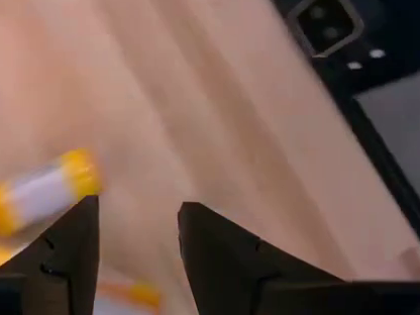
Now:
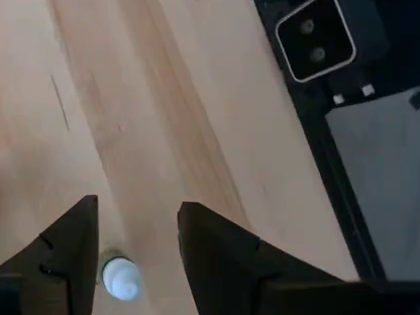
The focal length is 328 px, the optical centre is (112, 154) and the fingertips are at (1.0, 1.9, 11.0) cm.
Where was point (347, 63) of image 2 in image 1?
[356, 37]
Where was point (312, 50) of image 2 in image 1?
[324, 30]
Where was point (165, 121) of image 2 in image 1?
[216, 107]
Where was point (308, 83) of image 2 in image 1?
[328, 57]
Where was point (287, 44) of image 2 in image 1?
[304, 28]
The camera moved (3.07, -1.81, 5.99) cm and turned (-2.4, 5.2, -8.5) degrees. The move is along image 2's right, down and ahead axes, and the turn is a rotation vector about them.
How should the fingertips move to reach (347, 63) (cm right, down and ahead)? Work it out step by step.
In image 1: (356, 37)
Lens distortion: small, but the point shifts too little to triangulate reliably
Depth by eye ≈ 17.8 cm
Right of the camera ≈ 12.9 cm
Down from the camera ≈ -5.0 cm
From the fingertips = (right, down, depth) - fingertips = (12.9, -5.0, 17.8) - (1.0, 1.9, 11.0) = (11.9, -6.9, 6.8) cm
Would closing now pinch that exact spot? no
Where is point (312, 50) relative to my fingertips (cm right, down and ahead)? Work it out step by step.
In image 1: (324, 30)
Lens distortion: small
With the camera's turn undone = (324, 30) rotated by (2.4, -5.2, 8.5) degrees = (303, 51)
Shift in x = 303 - 312 = -9 px, too small to triangulate
Depth by eye ≈ 19.4 cm
Right of the camera ≈ 12.0 cm
Down from the camera ≈ -6.2 cm
From the fingertips = (right, down, depth) - fingertips = (12.0, -6.2, 19.4) - (1.0, 1.9, 11.0) = (11.0, -8.1, 8.4) cm
Would closing now pinch that exact spot? no
